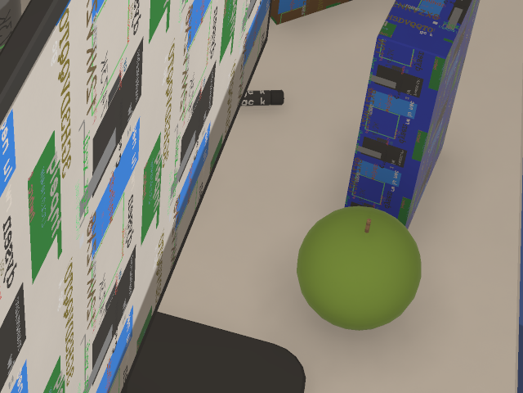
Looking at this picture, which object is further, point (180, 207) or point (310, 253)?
point (310, 253)

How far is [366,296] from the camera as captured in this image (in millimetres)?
886

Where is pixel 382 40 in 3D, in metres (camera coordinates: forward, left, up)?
(0.860, -0.068, 0.088)

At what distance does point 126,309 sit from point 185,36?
0.434ft

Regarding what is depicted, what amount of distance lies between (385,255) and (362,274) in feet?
0.06

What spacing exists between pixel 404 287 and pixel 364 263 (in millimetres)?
30

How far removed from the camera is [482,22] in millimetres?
1128

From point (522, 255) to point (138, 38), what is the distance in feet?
4.49

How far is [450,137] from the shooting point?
41.21 inches

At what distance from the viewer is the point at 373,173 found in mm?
939

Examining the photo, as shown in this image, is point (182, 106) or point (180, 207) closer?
point (182, 106)

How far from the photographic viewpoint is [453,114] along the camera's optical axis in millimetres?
1062

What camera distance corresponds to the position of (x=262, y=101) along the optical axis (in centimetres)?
104.5

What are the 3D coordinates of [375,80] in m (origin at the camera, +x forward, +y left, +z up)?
(0.884, -0.066, 0.067)

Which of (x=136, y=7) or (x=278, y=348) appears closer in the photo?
(x=136, y=7)

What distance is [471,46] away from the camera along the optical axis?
111.0 centimetres

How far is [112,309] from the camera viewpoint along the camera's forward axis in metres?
0.68
